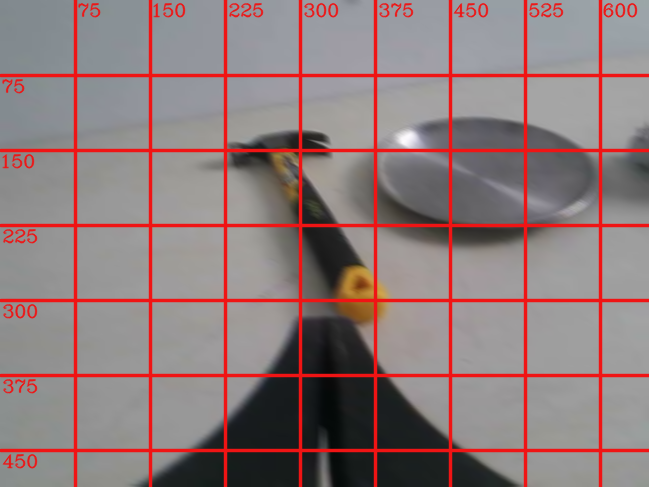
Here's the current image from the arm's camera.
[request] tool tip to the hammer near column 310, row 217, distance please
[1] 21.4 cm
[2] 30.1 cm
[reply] 2
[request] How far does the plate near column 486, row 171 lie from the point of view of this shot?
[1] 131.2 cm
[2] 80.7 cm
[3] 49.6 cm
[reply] 3
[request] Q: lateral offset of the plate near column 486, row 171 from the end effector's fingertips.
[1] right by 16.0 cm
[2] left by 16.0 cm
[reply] 1
